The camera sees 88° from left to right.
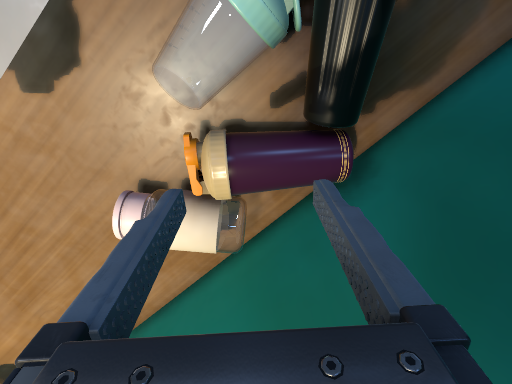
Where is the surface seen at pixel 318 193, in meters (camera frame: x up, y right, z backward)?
(-0.001, 0.036, -0.152)

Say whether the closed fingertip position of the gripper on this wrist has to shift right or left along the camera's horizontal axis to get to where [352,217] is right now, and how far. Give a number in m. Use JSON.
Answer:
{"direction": "right", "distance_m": 0.048}

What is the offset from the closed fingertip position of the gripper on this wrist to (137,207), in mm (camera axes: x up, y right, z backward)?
(-18, -153, -185)

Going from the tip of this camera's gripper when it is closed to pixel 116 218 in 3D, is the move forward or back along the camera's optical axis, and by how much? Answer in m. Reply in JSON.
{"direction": "forward", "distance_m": 0.178}

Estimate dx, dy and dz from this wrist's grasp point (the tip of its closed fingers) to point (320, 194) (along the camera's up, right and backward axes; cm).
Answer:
(0.1, 4.0, 2.1)

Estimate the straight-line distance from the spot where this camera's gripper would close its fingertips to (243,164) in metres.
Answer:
0.146

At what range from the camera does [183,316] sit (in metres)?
0.445

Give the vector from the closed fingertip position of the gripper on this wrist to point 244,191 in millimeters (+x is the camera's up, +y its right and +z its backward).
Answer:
(3, -10, -165)

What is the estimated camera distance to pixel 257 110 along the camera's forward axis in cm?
36.2

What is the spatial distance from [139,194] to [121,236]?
6.1 centimetres

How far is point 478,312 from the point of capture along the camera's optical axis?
169 millimetres

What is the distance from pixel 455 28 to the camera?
32.2 cm

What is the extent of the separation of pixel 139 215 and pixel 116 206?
1.26 inches

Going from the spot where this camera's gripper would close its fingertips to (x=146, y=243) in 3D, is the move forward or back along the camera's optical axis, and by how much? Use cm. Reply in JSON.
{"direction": "back", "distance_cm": 5.6}

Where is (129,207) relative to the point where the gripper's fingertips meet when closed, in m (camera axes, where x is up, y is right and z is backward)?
(-0.018, -0.163, -0.184)

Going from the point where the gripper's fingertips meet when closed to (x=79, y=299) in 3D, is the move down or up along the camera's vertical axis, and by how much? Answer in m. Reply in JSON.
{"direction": "down", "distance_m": 0.032}

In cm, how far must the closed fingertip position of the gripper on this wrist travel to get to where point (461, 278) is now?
16.3

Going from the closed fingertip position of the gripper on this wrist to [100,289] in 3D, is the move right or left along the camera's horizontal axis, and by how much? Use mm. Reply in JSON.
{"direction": "left", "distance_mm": 47}

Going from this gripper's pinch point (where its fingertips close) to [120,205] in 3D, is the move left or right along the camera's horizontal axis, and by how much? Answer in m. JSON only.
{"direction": "left", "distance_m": 0.174}
